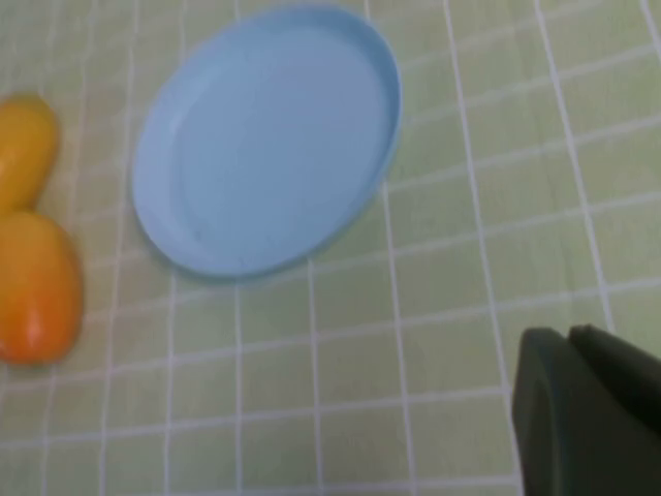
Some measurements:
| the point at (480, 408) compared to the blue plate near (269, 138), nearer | the point at (480, 408) |
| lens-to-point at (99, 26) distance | 55 cm |
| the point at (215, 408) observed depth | 37 cm |
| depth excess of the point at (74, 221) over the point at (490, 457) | 19 cm |
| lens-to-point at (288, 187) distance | 39 cm |
